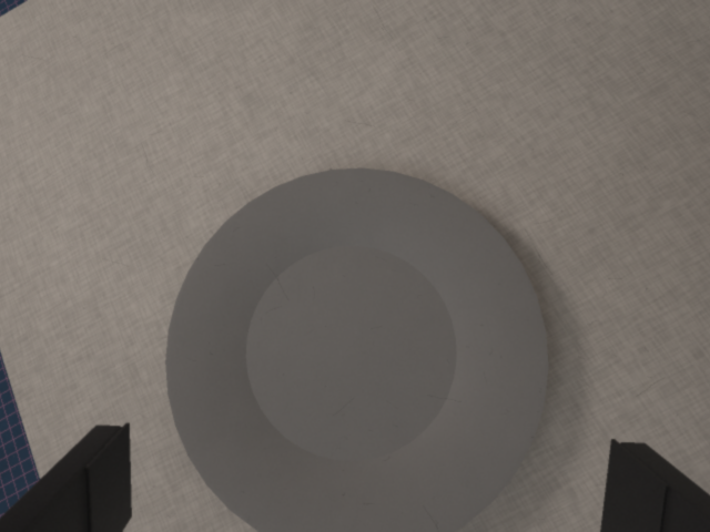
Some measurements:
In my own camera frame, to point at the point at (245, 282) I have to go up.
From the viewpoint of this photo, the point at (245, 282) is 0.32 meters away.
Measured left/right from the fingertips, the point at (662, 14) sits 0.20 meters to the right.
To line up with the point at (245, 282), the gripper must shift left.
